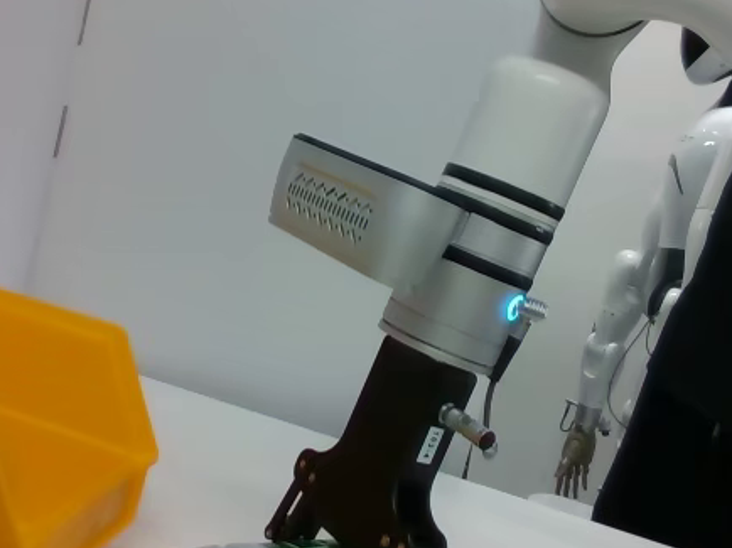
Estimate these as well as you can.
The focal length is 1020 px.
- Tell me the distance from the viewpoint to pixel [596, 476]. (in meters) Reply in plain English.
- The camera sees pixel [596, 476] at a depth of 2.467 m.
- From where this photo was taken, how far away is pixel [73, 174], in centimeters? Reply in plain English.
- In camera coordinates, pixel [73, 174] has a depth of 86.1 cm.
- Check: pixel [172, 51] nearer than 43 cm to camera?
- no
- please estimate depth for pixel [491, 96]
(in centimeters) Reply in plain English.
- Seen from the camera, pixel [491, 96] lies at a depth of 46.9 cm.
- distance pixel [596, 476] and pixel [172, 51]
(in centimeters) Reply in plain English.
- Measured in 3D, the distance from pixel [596, 476] to pixel [172, 51] is 189.0 cm.
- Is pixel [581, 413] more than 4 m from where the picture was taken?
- no
